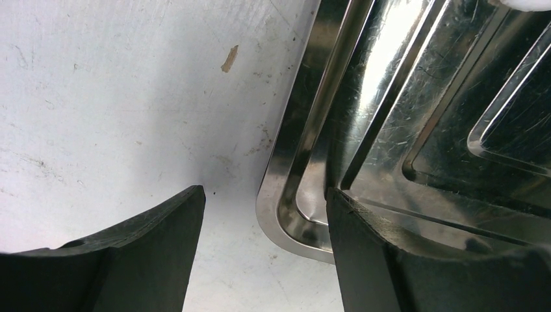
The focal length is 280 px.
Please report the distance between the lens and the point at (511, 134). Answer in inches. I'd estimate 4.9 in.
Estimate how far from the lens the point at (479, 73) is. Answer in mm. Around 112 mm.
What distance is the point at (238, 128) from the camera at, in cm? The point at (238, 128) sits about 13.5 cm away.
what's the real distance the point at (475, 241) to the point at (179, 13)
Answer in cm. About 19.3 cm apart.
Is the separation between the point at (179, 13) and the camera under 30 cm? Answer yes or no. yes
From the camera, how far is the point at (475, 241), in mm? 161 mm or so.
